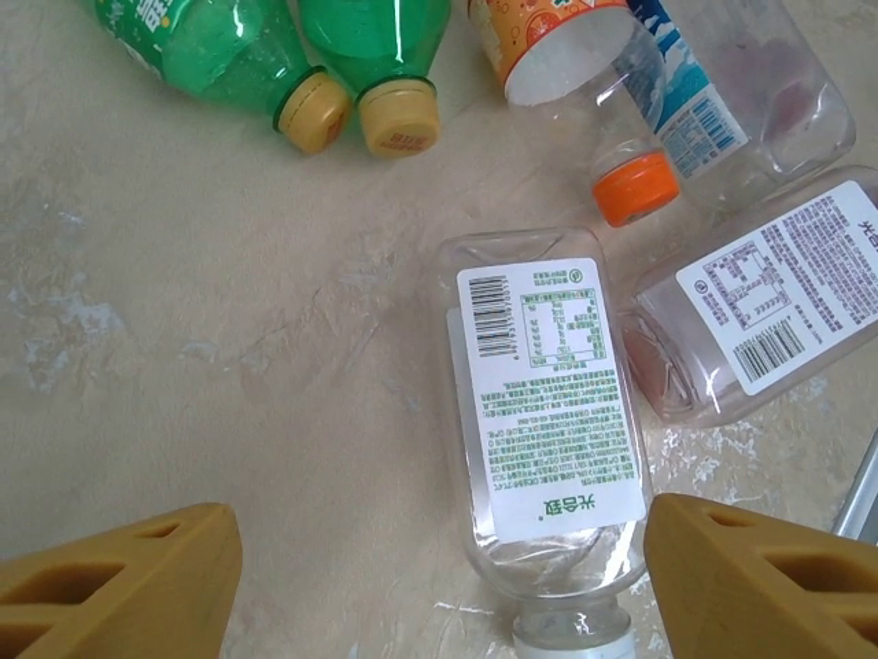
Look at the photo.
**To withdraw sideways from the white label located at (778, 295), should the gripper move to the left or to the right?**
Left

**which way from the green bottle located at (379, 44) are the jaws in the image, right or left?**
Right

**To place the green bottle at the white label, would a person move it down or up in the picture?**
Down

